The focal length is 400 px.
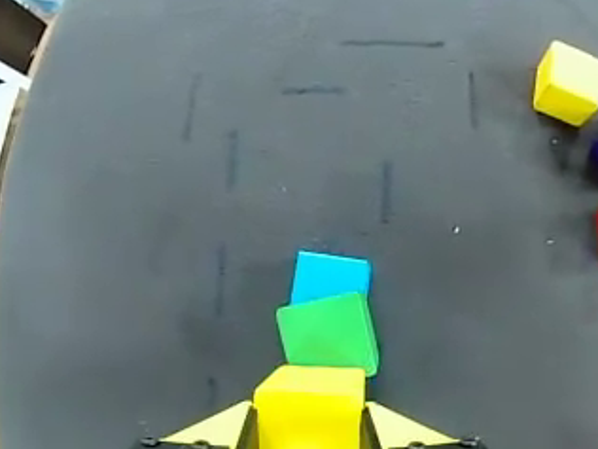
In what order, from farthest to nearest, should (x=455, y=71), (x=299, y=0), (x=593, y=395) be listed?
(x=299, y=0) → (x=455, y=71) → (x=593, y=395)

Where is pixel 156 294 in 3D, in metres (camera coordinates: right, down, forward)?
(-0.082, 0.039, 0.215)

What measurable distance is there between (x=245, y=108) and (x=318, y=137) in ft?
0.157

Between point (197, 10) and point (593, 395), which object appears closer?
point (593, 395)

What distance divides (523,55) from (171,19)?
0.234 metres

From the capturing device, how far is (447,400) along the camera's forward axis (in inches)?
6.71

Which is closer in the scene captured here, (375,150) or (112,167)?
(375,150)

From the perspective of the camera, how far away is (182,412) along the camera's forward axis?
0.199 metres

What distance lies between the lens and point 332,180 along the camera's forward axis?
0.203 meters

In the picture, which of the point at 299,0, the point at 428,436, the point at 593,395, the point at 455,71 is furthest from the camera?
the point at 299,0

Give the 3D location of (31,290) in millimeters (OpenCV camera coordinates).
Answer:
(-195, 44, 239)

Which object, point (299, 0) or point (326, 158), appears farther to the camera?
point (299, 0)

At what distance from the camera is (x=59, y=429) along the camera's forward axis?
216 millimetres

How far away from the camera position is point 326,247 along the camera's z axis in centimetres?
19.7

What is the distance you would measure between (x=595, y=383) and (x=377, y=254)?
0.454 ft

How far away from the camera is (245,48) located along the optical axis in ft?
0.757

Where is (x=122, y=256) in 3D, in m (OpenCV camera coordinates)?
(-0.107, 0.018, 0.224)

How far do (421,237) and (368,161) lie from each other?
4.7 cm

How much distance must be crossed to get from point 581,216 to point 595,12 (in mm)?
150

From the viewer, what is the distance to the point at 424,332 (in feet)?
0.588

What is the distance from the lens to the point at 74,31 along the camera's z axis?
0.912ft

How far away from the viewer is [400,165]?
19.6 centimetres

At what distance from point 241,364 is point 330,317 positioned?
0.281ft
